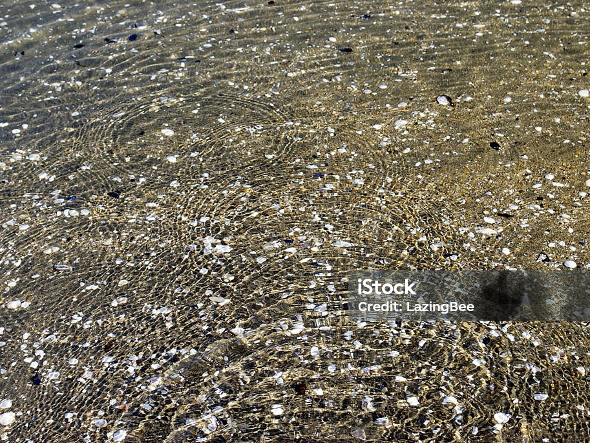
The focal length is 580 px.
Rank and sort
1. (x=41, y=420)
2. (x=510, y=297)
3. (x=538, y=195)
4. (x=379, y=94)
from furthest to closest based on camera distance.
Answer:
(x=379, y=94) → (x=538, y=195) → (x=510, y=297) → (x=41, y=420)

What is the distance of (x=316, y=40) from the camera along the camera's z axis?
255 inches

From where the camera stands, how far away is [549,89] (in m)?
5.56

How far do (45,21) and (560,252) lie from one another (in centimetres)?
637

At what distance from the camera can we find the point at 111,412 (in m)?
3.16

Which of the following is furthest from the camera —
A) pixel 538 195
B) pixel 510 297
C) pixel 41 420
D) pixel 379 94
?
pixel 379 94

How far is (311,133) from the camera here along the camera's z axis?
5.14 m

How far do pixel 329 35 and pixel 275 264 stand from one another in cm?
357

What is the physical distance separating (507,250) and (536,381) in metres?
1.04

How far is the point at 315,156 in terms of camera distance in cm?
491

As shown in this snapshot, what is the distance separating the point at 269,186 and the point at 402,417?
2159 mm

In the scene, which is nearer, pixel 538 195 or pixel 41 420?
pixel 41 420

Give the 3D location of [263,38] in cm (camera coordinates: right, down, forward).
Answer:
(-36, -208, 659)

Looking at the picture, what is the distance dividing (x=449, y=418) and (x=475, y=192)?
1.98 metres

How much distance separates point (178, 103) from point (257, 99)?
2.52ft

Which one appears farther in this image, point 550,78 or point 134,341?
point 550,78

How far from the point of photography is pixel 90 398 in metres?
3.24

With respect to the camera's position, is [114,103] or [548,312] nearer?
[548,312]

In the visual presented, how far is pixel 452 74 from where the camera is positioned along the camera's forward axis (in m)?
5.83

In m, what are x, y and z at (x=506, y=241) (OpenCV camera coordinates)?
(1.49, 0.14, 4.09)

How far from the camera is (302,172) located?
474 cm

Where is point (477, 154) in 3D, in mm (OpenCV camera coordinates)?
(1514, -553, 4839)

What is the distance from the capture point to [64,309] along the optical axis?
12.4ft
